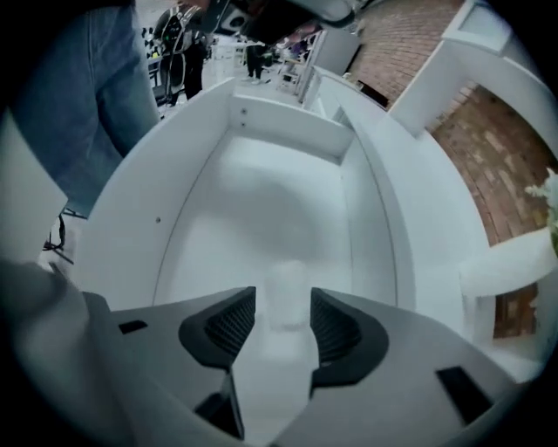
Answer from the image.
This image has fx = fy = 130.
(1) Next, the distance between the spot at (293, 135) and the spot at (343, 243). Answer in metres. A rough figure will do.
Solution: 0.25 metres
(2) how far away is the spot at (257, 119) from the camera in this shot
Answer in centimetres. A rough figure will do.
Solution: 24 centimetres
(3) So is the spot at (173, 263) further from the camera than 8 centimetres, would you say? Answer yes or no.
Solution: yes
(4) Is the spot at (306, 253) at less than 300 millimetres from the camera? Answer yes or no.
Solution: yes
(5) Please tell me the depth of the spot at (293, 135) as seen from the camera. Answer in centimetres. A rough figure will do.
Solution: 27 centimetres
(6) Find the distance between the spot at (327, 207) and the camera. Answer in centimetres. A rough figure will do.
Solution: 23 centimetres
